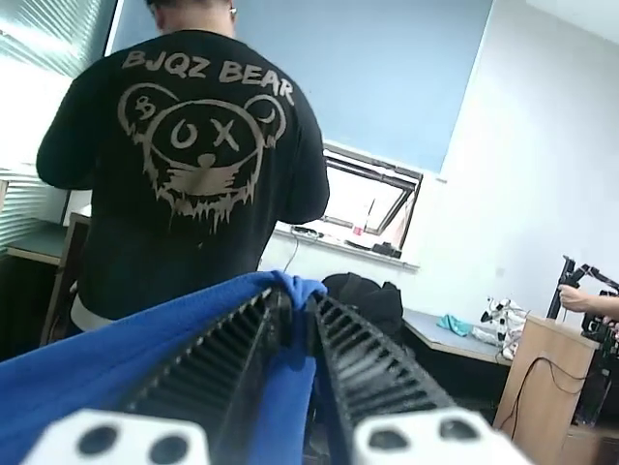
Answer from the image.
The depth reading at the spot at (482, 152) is 274 cm.
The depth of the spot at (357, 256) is 267 cm.
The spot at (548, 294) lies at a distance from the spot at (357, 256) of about 134 cm.
